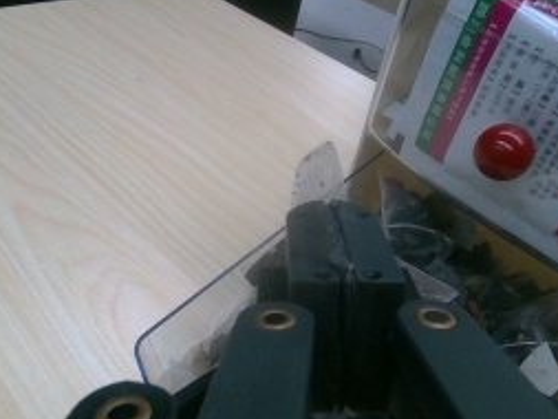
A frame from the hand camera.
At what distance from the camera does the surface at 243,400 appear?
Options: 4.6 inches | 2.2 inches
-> 2.2 inches
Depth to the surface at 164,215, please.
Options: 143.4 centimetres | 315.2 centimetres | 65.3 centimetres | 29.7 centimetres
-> 29.7 centimetres
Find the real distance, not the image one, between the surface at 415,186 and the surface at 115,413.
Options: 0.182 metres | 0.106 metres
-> 0.182 metres
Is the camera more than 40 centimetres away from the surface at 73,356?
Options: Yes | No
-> No
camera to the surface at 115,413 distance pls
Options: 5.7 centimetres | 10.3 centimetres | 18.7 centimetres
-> 5.7 centimetres
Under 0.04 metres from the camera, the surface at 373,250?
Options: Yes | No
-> No
